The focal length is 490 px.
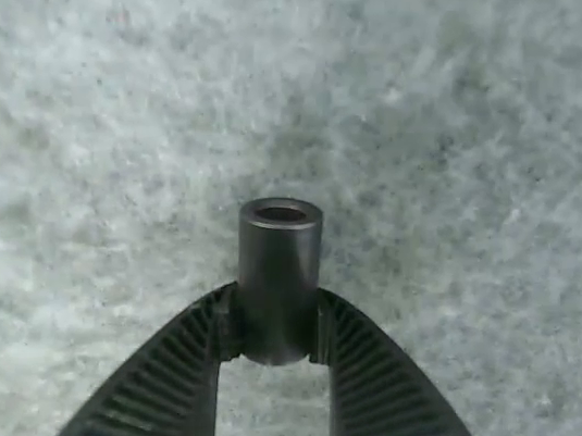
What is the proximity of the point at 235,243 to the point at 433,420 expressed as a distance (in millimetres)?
67

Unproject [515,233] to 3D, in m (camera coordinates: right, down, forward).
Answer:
(0.058, 0.004, 0.125)

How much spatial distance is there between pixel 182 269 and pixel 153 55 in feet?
0.177

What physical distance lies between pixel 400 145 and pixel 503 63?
1.18 inches

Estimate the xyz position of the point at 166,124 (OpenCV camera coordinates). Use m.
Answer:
(-0.031, -0.023, 0.124)

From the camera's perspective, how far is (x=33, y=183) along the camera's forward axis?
0.129 metres

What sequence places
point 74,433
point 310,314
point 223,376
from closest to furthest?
point 74,433, point 310,314, point 223,376

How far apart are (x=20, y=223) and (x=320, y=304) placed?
81 millimetres

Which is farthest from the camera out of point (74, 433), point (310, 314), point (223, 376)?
point (223, 376)

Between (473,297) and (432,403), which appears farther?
(473,297)

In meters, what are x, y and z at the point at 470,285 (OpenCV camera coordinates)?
(0.048, 0.018, 0.128)

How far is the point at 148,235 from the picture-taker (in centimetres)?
13.0

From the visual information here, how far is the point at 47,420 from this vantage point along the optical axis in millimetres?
144

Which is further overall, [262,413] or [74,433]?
[262,413]

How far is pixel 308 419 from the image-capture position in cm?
14.0

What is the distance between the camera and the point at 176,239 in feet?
0.427

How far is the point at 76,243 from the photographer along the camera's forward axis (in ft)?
0.433

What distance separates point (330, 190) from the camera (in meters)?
0.125

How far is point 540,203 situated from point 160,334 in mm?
97

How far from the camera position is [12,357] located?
0.140 meters

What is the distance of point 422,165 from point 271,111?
0.040 m

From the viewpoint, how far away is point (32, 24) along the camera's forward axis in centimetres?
12.0

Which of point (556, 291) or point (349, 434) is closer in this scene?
point (349, 434)
